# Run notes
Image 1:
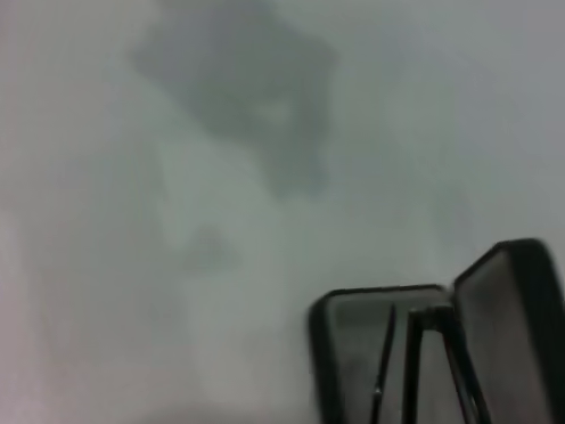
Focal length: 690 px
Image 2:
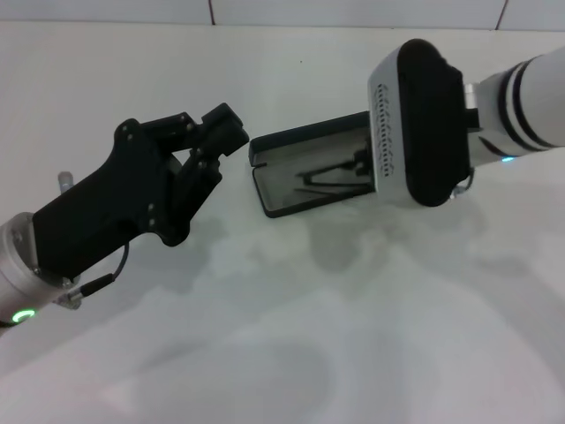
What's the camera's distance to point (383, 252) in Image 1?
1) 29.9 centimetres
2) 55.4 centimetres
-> 1
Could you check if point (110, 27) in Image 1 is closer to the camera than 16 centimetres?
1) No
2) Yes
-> 1
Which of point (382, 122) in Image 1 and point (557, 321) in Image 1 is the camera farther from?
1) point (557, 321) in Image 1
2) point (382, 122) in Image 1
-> 2
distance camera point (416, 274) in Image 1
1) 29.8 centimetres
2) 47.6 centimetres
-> 1
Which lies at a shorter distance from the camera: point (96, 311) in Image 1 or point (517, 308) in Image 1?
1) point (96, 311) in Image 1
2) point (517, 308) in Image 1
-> 2
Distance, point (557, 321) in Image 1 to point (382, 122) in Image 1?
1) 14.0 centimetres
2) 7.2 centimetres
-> 1
